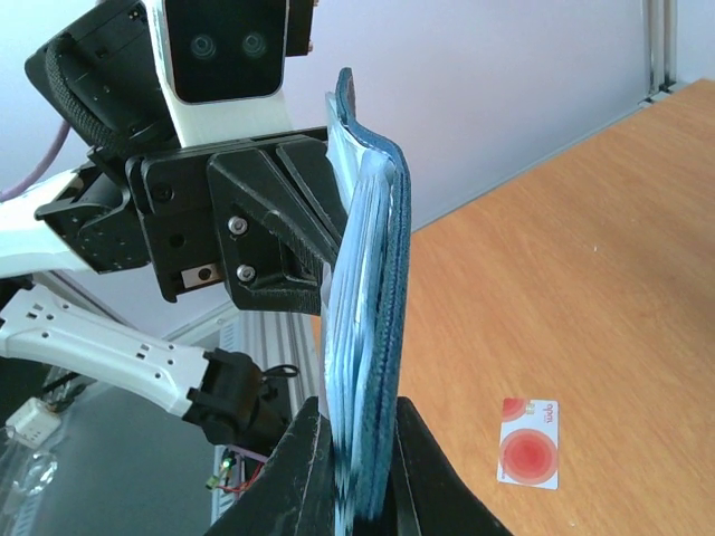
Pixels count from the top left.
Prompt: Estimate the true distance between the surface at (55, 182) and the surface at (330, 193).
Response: 0.252 meters.

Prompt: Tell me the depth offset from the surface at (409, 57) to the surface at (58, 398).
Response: 0.241 meters.

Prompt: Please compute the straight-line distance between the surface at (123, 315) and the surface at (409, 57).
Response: 0.648 meters.

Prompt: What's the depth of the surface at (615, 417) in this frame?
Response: 0.407 meters.

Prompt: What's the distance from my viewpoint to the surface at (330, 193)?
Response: 0.149 meters.

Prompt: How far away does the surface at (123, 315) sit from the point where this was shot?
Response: 0.785 meters.

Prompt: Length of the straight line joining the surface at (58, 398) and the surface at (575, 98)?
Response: 1.104 meters.

